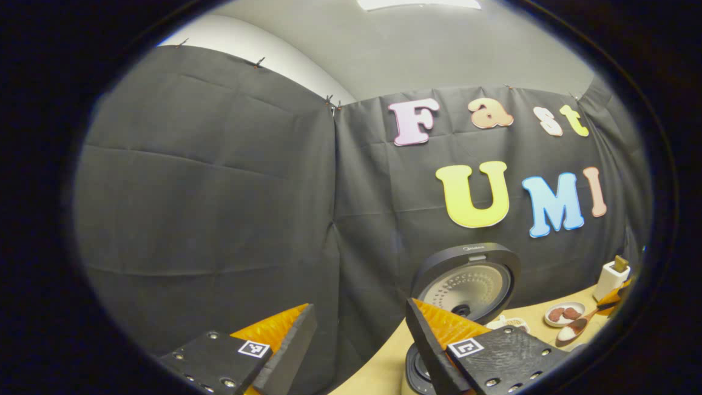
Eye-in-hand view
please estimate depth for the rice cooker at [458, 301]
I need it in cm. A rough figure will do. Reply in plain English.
In this image, the depth of the rice cooker at [458, 301] is roughly 30 centimeters.
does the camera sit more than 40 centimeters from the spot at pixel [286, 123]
yes
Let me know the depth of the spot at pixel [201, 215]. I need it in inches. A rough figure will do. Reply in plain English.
The z-distance from the camera to the spot at pixel [201, 215] is 19 inches.
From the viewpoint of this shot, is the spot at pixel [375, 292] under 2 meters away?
yes
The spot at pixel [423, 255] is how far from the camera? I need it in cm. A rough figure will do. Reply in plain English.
The spot at pixel [423, 255] has a depth from the camera of 78 centimeters.
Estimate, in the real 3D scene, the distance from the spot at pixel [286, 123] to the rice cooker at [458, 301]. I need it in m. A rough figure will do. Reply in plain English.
The direct distance between the spot at pixel [286, 123] and the rice cooker at [458, 301] works out to 1.07 meters.
